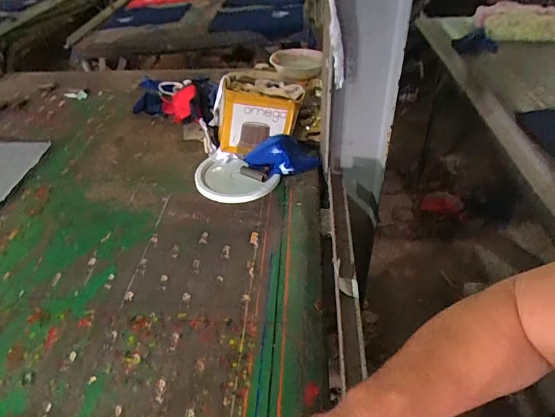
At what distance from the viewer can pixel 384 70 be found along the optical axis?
2.934 feet

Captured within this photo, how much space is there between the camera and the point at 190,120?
3.675ft

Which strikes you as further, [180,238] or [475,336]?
[180,238]

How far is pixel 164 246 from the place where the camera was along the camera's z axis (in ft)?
2.49

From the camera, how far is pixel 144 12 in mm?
2553

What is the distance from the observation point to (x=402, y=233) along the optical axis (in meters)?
1.95

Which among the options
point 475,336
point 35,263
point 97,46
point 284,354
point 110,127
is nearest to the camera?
point 475,336

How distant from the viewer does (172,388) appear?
1.807 feet

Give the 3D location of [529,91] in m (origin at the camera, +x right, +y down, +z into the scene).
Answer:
(0.817, -0.378, 1.268)

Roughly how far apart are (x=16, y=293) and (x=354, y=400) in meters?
0.63

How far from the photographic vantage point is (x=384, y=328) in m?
1.56

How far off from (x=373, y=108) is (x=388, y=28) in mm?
281

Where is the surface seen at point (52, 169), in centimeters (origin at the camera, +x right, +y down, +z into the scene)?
(-55.8, -9.6, 97.1)

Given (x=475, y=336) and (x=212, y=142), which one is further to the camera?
(x=212, y=142)

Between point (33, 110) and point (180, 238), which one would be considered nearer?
point (180, 238)

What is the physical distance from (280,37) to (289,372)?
212.6 cm

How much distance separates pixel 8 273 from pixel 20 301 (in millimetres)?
85

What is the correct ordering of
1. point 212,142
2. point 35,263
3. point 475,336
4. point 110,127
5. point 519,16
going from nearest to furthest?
point 475,336 < point 35,263 < point 212,142 < point 110,127 < point 519,16

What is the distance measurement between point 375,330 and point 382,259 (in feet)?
1.25

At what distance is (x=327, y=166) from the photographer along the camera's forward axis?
954 millimetres

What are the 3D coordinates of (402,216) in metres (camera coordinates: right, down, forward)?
(0.647, 0.043, 2.022)

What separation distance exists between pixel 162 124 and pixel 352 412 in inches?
38.99

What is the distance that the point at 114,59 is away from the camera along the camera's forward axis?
212.5cm
